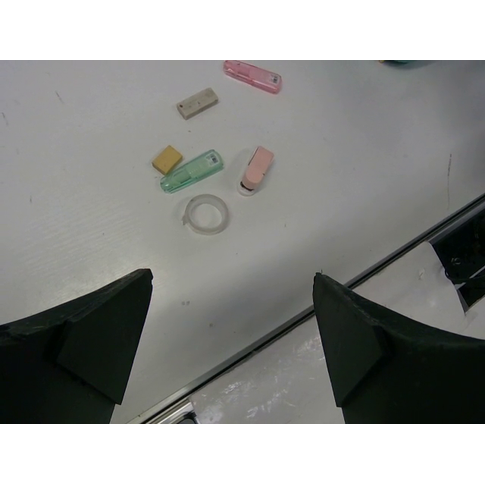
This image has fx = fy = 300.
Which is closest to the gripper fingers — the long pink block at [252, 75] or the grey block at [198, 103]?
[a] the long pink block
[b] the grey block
b
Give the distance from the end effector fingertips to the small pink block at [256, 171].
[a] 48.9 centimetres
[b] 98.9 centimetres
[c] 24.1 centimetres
c
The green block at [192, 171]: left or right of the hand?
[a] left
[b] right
a
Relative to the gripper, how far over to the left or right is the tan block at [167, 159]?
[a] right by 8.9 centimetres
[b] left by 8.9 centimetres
b
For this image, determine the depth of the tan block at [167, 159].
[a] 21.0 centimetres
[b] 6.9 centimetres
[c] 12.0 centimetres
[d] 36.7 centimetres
d
